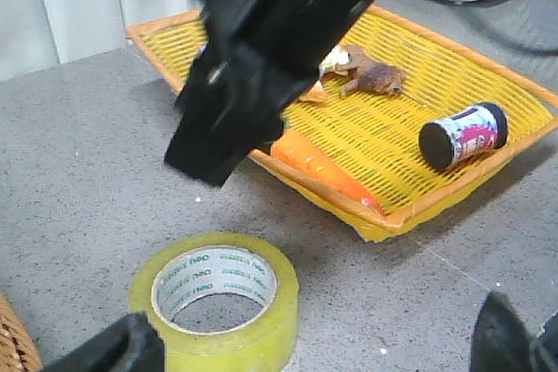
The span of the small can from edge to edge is 4.4 cm.
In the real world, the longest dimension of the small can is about 8.9 cm.
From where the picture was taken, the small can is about 54.6 cm away.
